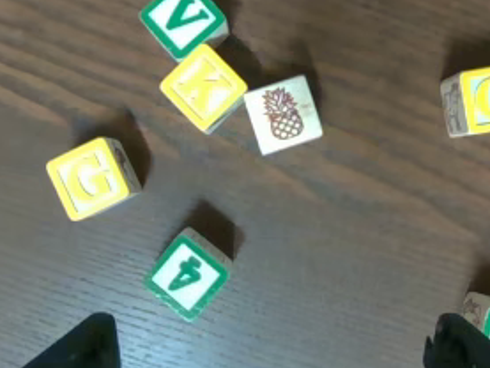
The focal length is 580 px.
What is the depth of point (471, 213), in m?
0.30
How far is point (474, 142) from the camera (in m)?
0.30
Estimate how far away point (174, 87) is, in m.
0.27
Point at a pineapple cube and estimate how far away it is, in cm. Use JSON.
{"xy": [285, 114], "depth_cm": 26.6}
